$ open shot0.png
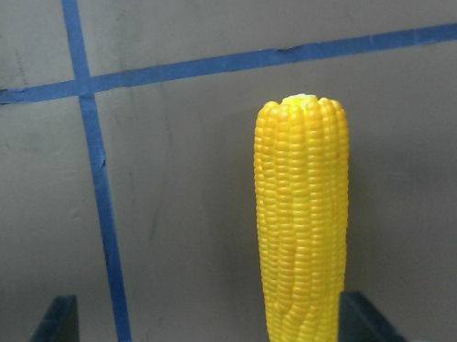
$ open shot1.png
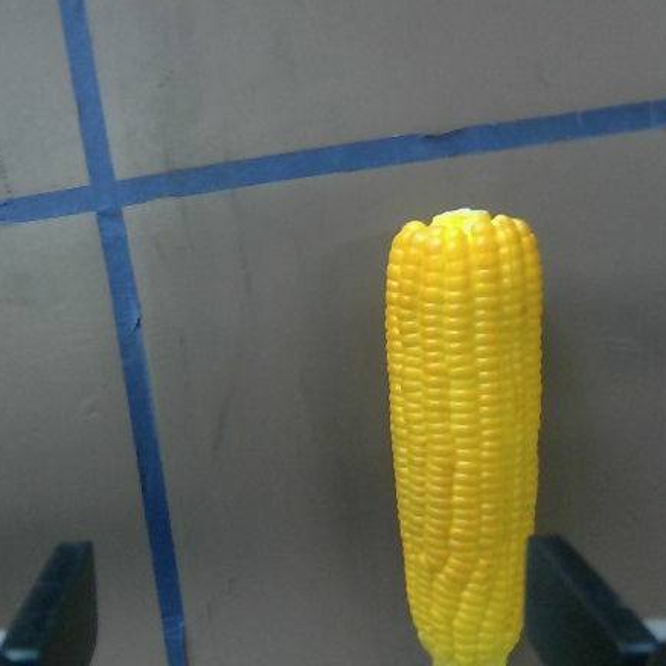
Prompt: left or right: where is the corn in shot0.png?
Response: right

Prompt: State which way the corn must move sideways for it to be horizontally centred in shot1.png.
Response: left

